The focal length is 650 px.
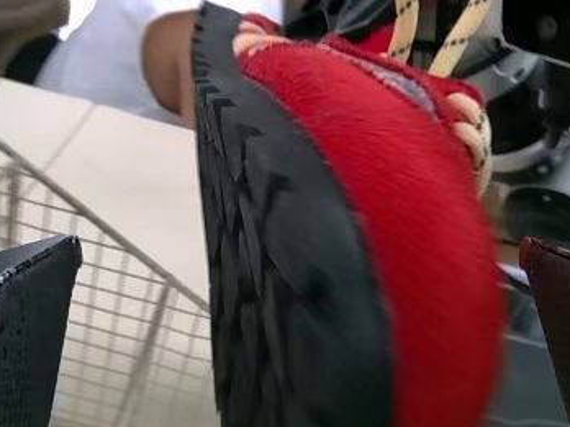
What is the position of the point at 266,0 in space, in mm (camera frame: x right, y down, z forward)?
(-28, -288, 862)

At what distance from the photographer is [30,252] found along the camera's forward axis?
0.08 meters

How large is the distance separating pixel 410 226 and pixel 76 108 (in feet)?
2.30

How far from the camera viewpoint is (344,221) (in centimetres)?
7.6

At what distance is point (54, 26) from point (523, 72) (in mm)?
196

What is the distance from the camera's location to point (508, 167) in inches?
12.99

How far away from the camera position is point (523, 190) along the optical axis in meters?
0.34

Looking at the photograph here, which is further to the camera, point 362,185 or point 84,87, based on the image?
point 84,87

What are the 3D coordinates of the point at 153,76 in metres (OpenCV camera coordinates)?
(-0.178, -0.183, 0.840)

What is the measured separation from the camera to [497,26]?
24.0 centimetres

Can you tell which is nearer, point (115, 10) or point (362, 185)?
point (362, 185)

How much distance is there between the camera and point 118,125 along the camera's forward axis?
720mm

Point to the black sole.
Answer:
(290, 310)

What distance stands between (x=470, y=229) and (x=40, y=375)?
0.191ft

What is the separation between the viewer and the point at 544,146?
0.32 m

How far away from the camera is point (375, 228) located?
0.08m
